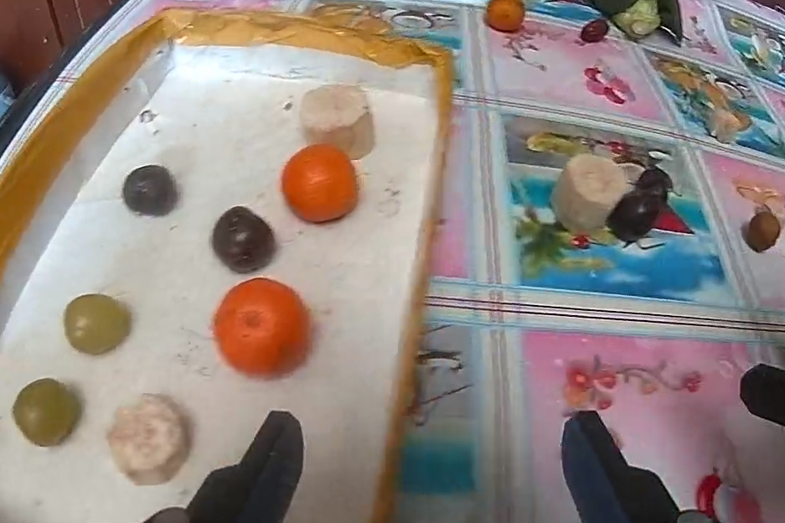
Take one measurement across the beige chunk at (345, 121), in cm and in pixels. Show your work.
True span ~ 3.5 cm
Endpoints: (301, 121), (373, 121)
Apparent span = 373 - 301 = 72 px
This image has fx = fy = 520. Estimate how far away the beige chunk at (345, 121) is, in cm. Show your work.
Distance = focal length * true span / apparent span = 520 * 3.5 / 72 = 25.3 cm
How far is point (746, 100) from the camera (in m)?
0.378
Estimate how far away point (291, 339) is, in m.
0.172
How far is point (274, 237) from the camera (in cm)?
22.2
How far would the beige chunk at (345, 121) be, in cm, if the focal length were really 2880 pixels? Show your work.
Distance = focal length * true span / apparent span = 2880 * 3.5 / 72 = 140.0 cm
